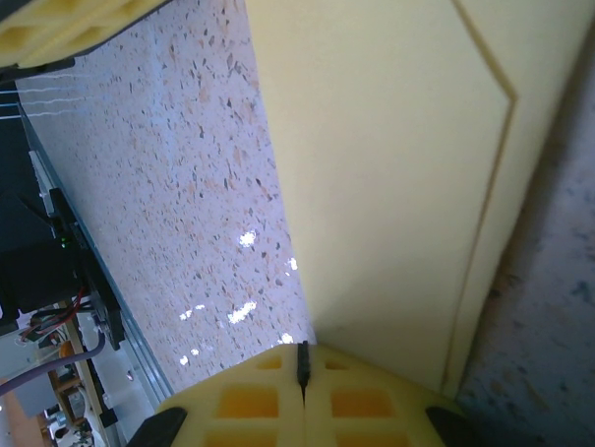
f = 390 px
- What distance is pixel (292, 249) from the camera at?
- 9.0 centimetres
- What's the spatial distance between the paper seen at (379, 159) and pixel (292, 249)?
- 3.7 centimetres
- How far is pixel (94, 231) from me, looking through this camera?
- 32.2 centimetres
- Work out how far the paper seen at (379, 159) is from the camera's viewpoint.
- 6.1 centimetres
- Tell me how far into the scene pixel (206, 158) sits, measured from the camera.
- 11.3 centimetres
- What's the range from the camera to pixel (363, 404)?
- 6.9 centimetres
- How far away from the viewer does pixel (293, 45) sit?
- 6.9 centimetres
